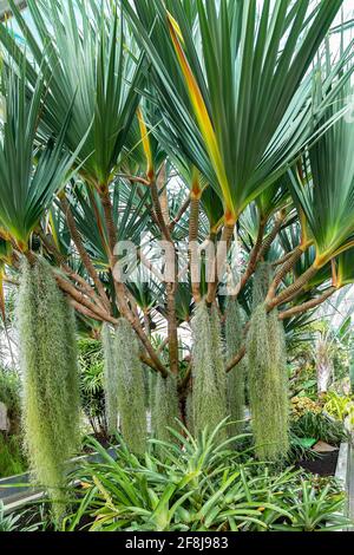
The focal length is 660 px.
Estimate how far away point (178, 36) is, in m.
2.669
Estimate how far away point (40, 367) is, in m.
2.798
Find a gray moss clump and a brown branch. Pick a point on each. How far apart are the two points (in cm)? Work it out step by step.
Gray moss clump: at (47, 377), depth ≈ 280.0 cm
Brown branch: at (169, 285), depth ≈ 363.1 cm
Offset across the image ≈ 63.1 cm
Depth offset = 363.1 - 280.0 = 83.1 cm
Total distance = √(offset across the image² + depth offset²) = √(63.1² + 83.1²) = 104.3 cm
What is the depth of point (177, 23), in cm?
265.1
